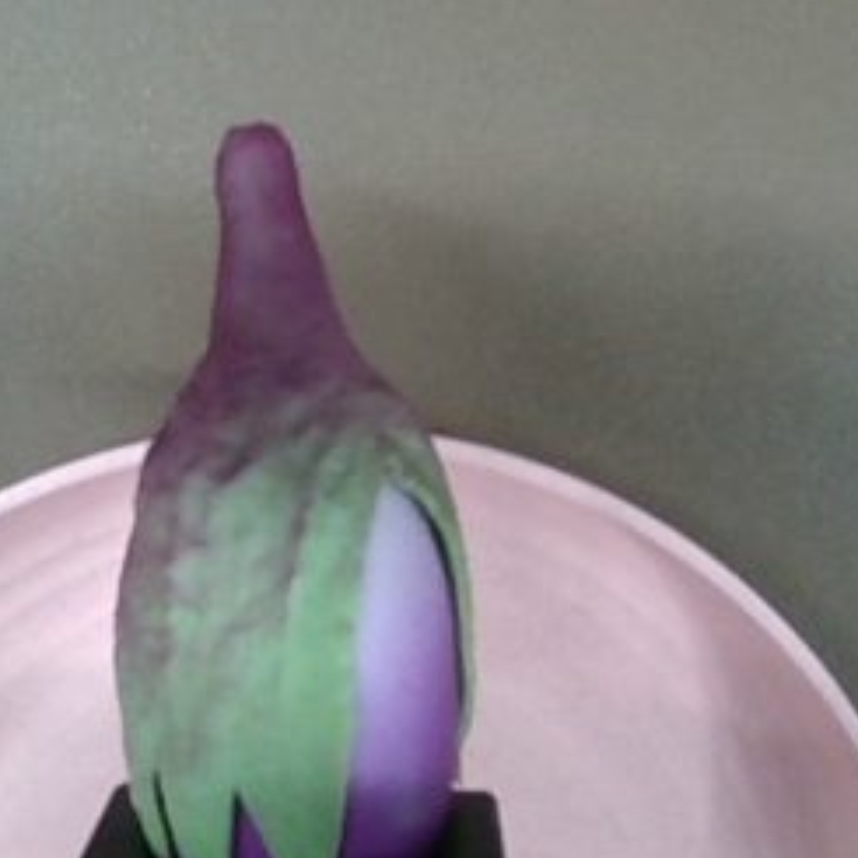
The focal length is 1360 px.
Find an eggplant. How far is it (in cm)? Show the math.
Position in the image: (292, 593)
Edges: (117, 679), (471, 679)
Span in pixels = 471 - 117 = 354 px
Real span ≈ 3.5 cm
Depth = focal length * real span / span in pixels = 1360 * 3.5 / 354 = 13.4 cm
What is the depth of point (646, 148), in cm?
21.6
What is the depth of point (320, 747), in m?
0.124
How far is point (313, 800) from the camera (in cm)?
12.4
